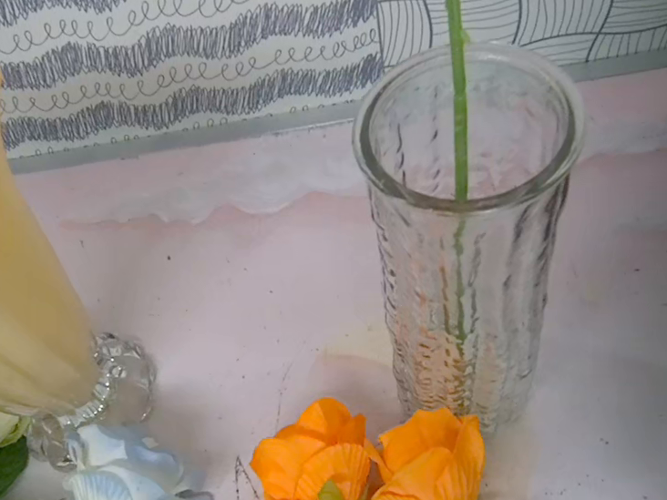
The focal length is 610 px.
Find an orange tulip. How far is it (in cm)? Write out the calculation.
Location: (430, 460)
Edge pixels: (378, 461), (480, 480)
Size in the image = √((480 - 378)² + (480 - 461)²) = 104 px
Real size ≈ 5.1 cm
Distance = focal length × real size / size in the image = 610 × 5.1 / 104 = 29.9 cm
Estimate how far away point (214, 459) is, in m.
0.38
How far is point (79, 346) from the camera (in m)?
0.35
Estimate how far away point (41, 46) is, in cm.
49.4
